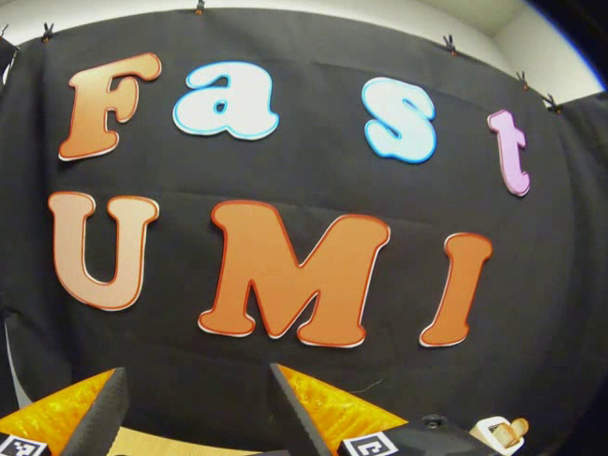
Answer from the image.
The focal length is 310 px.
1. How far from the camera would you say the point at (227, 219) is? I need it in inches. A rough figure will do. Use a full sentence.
From the viewpoint of this photo, the point at (227, 219) is 22 in away.
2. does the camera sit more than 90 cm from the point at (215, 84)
no
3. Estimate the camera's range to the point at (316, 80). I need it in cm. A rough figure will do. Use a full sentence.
From the lens, the point at (316, 80) is about 61 cm away.
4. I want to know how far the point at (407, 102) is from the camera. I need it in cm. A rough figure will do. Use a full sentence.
The depth of the point at (407, 102) is 64 cm.
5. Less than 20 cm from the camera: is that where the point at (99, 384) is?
yes
